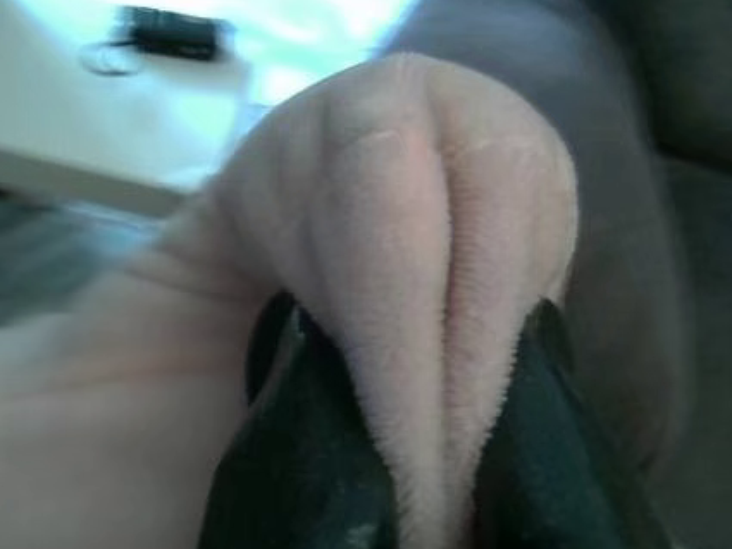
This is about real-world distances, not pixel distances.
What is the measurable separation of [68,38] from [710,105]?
745mm

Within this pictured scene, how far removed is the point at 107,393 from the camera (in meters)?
0.108

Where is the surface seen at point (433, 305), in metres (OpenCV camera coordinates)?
(0.006, 0.003, 0.063)

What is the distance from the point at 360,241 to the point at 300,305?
1.4 cm

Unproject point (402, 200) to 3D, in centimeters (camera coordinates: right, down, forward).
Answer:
(0.3, -0.7, 6.4)

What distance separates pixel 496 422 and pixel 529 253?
1.8cm

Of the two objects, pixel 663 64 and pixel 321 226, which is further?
pixel 663 64

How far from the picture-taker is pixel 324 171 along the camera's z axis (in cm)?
7.2

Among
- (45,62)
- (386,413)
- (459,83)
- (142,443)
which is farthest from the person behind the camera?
(45,62)

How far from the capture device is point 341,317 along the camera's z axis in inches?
2.54

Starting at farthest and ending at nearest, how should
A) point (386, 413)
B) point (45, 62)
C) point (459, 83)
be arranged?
point (45, 62), point (459, 83), point (386, 413)

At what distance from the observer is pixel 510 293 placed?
66mm

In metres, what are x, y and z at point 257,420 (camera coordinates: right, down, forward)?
(-0.010, 0.013, 0.063)

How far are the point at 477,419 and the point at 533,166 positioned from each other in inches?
1.11

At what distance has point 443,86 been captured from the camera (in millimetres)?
79

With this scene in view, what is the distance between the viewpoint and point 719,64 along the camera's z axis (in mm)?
789

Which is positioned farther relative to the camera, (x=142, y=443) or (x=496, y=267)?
(x=142, y=443)

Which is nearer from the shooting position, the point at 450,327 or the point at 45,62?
the point at 450,327

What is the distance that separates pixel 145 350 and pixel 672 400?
1.079ft

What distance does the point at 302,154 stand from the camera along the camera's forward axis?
0.079 m

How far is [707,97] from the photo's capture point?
2.632ft

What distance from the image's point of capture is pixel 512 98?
0.264ft

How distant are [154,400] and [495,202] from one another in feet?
0.210
